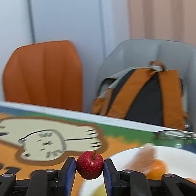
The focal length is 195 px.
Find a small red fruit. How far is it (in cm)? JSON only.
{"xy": [90, 165], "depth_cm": 12.3}
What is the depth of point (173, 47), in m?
0.708
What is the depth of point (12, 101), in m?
1.070
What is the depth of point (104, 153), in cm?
36.4
